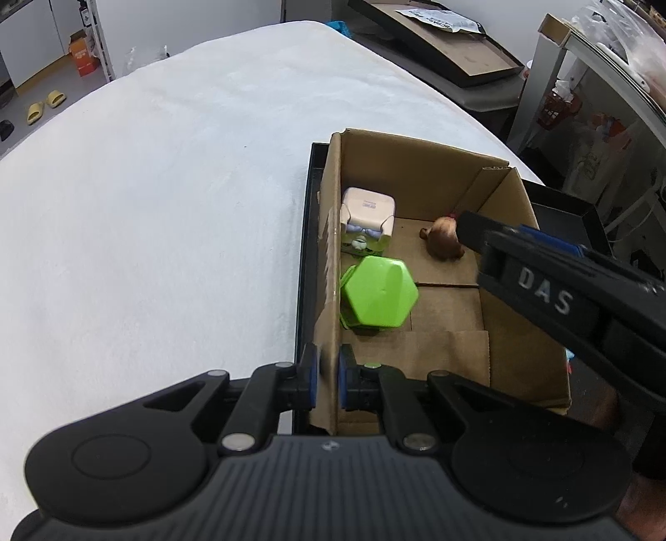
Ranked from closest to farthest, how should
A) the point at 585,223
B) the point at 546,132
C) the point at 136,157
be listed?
1. the point at 136,157
2. the point at 585,223
3. the point at 546,132

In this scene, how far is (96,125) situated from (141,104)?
0.261 ft

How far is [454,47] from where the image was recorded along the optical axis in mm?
556

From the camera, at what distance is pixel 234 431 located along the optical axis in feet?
0.20

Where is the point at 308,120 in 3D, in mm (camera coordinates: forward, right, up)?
(351, -26, 196)

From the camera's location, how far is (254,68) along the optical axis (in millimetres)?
401

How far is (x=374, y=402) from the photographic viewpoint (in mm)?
93

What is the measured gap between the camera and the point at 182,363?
0.22 m

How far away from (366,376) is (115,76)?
1591mm

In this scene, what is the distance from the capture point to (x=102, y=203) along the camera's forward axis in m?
0.27

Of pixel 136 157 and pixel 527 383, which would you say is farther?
pixel 136 157

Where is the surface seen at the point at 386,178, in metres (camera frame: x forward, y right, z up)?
(0.244, 0.048, 0.082)

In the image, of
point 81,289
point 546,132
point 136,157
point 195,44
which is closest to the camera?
point 81,289

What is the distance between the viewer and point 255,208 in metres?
0.29

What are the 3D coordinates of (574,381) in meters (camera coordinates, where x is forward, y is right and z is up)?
(0.249, 0.272, -0.116)

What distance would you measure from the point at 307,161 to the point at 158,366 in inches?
9.86

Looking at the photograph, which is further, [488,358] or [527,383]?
[488,358]

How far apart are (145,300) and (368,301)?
0.19m

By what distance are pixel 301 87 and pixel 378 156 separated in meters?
0.25

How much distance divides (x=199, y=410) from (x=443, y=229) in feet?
0.77

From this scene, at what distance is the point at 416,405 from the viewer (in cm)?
7.4

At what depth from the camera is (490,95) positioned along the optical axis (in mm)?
519

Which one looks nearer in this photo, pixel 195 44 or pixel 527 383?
pixel 527 383
